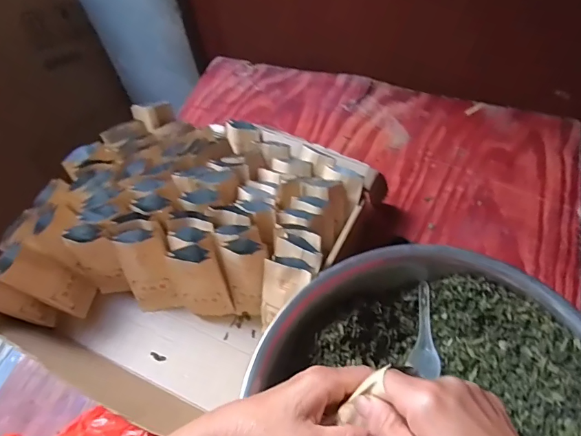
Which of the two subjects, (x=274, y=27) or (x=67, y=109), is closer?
(x=274, y=27)

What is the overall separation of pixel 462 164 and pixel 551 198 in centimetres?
12.8

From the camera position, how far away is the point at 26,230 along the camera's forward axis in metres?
0.48

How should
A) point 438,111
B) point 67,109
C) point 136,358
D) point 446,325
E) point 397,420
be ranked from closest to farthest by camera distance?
point 397,420, point 446,325, point 136,358, point 438,111, point 67,109

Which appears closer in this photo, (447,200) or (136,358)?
(136,358)

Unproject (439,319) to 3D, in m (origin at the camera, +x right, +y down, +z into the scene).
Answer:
(0.159, 0.109, 0.446)

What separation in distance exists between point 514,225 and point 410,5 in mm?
431

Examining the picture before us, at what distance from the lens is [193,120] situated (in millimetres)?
693

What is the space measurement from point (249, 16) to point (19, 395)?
63.2 cm

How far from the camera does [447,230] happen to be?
1.820 ft

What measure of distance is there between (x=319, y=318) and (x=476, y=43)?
0.57m

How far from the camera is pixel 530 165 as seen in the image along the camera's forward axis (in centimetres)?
59.3

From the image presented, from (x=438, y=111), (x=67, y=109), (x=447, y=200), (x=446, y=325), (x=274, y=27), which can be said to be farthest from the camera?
(x=67, y=109)

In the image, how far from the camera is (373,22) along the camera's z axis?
29.84 inches

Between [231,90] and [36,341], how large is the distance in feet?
1.50

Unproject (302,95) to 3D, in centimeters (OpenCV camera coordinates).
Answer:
(2.1, -19.8, 71.2)

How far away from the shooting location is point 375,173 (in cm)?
52.4

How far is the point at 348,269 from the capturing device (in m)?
0.43

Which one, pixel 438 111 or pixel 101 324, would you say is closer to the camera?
pixel 101 324

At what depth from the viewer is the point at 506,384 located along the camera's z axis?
1.267 ft

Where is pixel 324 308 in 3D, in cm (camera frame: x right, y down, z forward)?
(3.6, 9.3, 43.5)

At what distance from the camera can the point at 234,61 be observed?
0.77 metres

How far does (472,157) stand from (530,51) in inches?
8.94
